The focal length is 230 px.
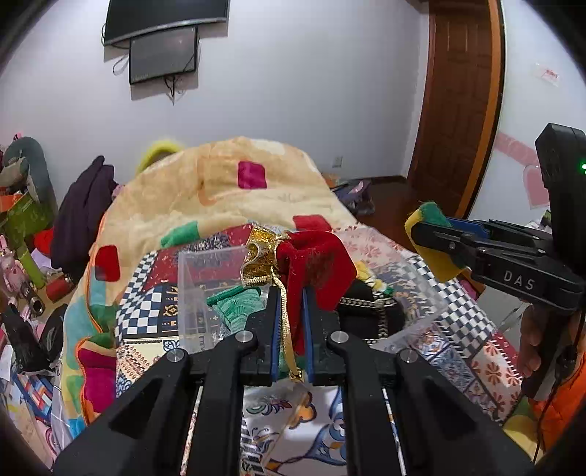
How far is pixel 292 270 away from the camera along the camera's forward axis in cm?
11.8

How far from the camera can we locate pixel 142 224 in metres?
0.486

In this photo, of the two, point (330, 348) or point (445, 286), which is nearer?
point (330, 348)

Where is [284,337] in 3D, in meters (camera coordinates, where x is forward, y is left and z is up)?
(0.104, 0.004, -0.050)

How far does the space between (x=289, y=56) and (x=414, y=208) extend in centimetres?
153.3

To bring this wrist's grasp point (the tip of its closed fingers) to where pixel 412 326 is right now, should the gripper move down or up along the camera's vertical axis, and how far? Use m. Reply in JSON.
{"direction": "down", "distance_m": 0.046}

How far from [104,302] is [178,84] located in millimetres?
1193

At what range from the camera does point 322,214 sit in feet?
1.944

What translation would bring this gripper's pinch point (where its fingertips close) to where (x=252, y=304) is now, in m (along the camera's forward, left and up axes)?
(0.068, 0.037, -0.028)

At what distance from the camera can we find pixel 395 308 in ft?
0.597

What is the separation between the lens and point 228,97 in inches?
44.00

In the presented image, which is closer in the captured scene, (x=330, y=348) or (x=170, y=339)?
(x=330, y=348)

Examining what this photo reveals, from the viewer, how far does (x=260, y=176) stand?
24.70 inches

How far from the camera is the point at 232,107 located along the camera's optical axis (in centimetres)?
116.7

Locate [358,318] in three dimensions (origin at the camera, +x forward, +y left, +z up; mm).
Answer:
(196, -61, -77)

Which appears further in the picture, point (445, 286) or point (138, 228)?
point (138, 228)

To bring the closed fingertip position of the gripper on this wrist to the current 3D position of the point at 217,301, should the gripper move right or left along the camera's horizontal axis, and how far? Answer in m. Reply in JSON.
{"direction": "left", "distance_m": 0.073}

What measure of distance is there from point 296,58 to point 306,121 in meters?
0.461

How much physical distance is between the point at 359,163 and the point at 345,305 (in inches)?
72.59

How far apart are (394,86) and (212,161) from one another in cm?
175.9

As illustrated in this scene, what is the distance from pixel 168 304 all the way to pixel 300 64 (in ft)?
4.925

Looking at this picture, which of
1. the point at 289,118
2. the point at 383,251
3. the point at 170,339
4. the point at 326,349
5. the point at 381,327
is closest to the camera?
the point at 326,349

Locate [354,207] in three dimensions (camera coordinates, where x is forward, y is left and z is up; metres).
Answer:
(1.444, -0.402, 0.195)

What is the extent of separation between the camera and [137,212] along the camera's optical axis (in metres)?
0.504

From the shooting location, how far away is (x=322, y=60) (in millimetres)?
1162

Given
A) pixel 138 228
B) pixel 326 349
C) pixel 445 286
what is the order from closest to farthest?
1. pixel 326 349
2. pixel 445 286
3. pixel 138 228

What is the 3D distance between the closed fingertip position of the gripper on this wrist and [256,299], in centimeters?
8.9
